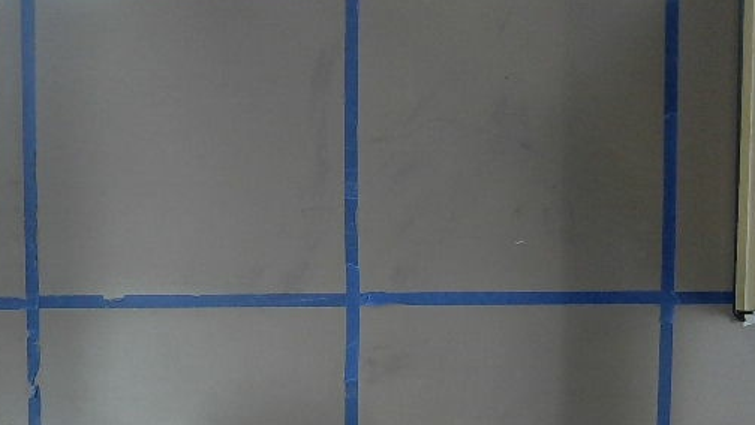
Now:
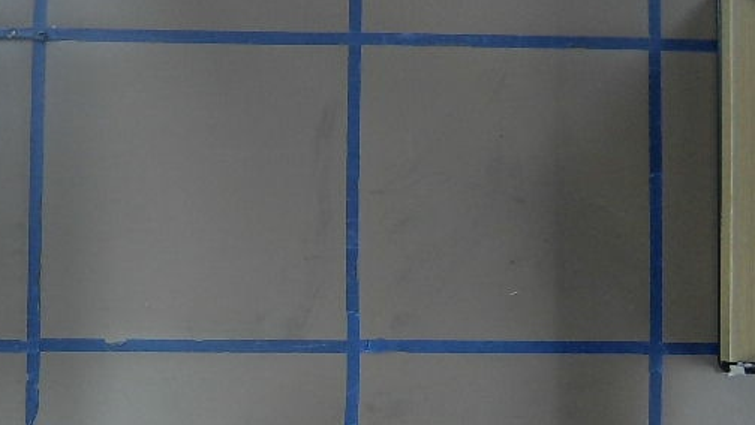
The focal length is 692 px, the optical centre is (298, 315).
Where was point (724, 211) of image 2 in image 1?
[743, 153]
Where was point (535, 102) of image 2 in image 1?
[542, 41]
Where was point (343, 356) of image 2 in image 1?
[343, 310]
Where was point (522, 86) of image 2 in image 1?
[528, 23]
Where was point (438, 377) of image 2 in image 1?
[440, 330]
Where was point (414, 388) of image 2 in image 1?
[415, 341]
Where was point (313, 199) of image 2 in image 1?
[310, 149]
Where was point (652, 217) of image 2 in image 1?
[666, 161]
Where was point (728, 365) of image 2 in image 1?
[743, 315]
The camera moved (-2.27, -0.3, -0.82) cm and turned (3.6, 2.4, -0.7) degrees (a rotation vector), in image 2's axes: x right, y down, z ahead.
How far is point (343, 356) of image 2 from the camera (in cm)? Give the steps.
In image 1: (343, 310)
Lens distortion: small
Corrected for the turn = (343, 310) rotated by (-3.6, -2.4, 0.7) degrees = (314, 354)
Shift in x = 314 - 343 = -29 px
Pixels from centre = 314 - 298 = 16 px
Depth = (focal length × move right - pixels from centre × move ahead) / shift = (692 × (-2.27) - 16 × (-0.82)) / (-29) = (-1570.84 - (-13.12)) / (-29) = -1557.72 / (-29) = 53.7 cm
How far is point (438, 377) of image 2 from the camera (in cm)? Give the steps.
In image 1: (440, 330)
Lens distortion: small
Corrected for the turn = (440, 330) rotated by (-3.6, -2.4, 0.7) degrees = (410, 375)
Shift in x = 410 - 438 = -28 px
Pixels from centre = 410 - 298 = 112 px
Depth = (focal length × move right - pixels from centre × move ahead) / shift = (692 × (-2.27) - 112 × (-0.82)) / (-28) = (-1570.84 - (-91.84)) / (-28) = -1479 / (-28) = 52.8 cm
